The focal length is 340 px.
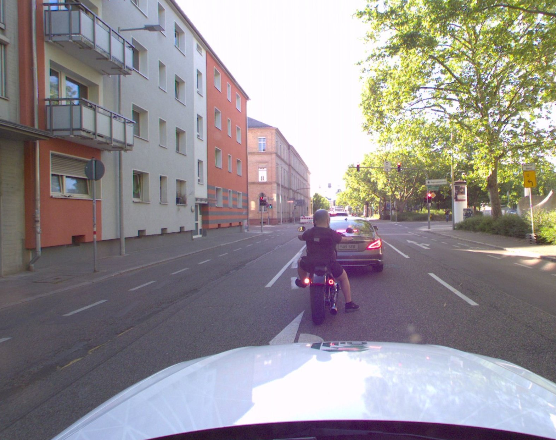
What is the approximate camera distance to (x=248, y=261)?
39.6ft

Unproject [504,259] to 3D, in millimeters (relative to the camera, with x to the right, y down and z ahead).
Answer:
(7323, 1262, 10045)

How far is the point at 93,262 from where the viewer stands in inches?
499

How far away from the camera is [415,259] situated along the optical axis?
10.3 meters

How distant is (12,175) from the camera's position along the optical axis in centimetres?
1050

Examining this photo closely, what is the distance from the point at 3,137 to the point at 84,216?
3.34 metres

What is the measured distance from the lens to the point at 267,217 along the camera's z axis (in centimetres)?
4958

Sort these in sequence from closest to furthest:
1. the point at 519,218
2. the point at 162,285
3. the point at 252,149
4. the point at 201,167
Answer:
the point at 162,285 → the point at 519,218 → the point at 201,167 → the point at 252,149

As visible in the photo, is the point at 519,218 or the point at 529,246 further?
the point at 519,218

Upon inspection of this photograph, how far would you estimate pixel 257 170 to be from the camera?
49782mm

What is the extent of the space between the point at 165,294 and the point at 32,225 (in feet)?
18.4

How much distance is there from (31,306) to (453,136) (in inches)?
1002

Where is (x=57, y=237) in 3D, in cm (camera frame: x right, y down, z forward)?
(-646, 49, 1165)

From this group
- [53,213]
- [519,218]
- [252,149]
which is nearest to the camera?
[53,213]

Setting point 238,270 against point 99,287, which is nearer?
point 99,287

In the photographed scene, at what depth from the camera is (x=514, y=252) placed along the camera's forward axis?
11613mm

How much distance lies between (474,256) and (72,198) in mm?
13292

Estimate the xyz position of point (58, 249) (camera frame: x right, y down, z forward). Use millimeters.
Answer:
(-6588, 891, 11937)

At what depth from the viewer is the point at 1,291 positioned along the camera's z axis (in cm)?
860

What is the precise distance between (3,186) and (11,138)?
1.25 metres

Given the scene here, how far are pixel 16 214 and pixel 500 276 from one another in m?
12.6

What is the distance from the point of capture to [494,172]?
61.5 feet

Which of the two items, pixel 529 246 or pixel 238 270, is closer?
pixel 238 270
